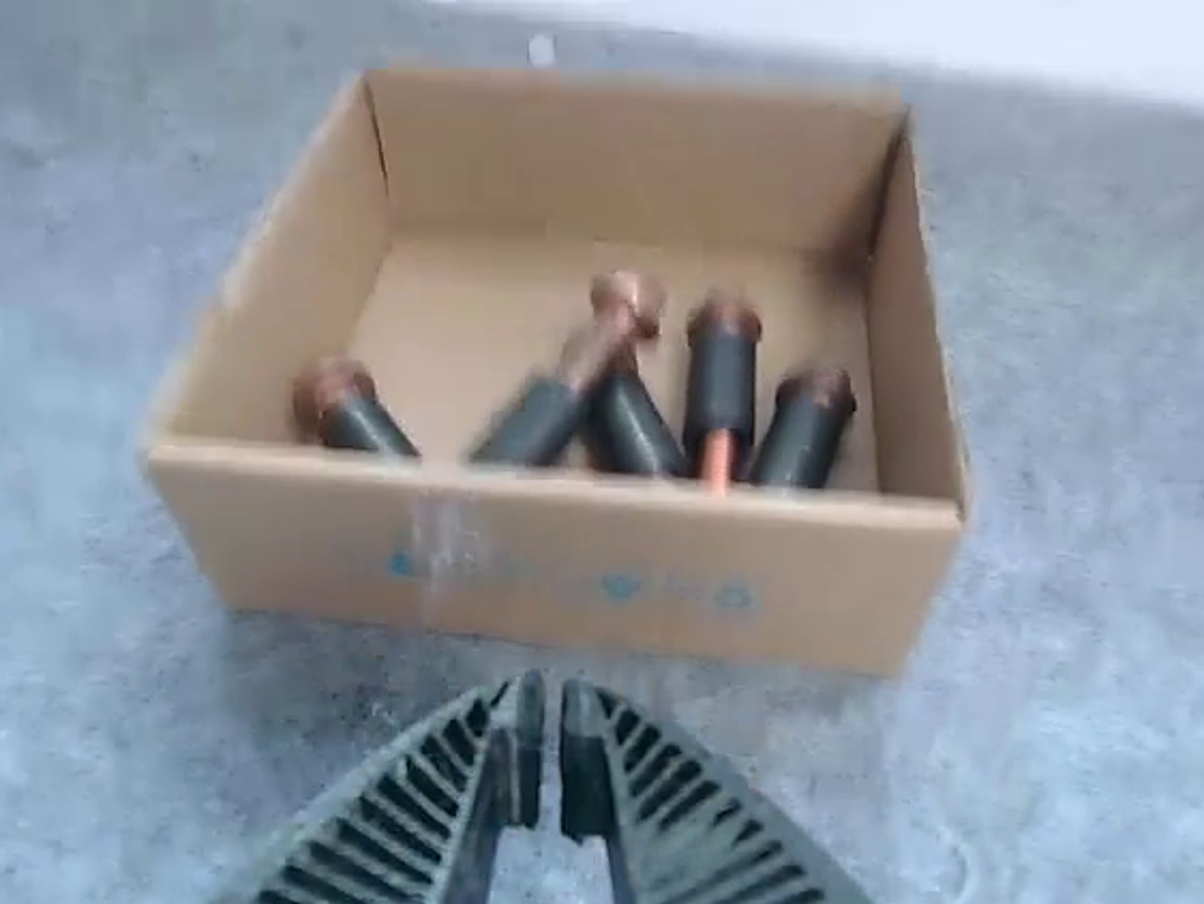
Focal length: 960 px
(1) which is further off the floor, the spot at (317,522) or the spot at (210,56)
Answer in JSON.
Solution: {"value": "spot at (317,522)"}
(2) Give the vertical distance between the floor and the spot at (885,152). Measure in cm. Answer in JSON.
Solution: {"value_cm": 4}
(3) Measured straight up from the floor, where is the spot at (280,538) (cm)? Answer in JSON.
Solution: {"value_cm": 3}
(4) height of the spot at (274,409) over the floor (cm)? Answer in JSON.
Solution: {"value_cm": 2}
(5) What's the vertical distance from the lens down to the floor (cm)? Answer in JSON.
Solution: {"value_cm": 18}
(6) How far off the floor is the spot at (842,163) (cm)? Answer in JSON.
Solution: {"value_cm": 3}
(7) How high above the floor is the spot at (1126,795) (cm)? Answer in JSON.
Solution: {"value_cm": 0}
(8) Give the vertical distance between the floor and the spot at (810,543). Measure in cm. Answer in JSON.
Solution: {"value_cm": 4}
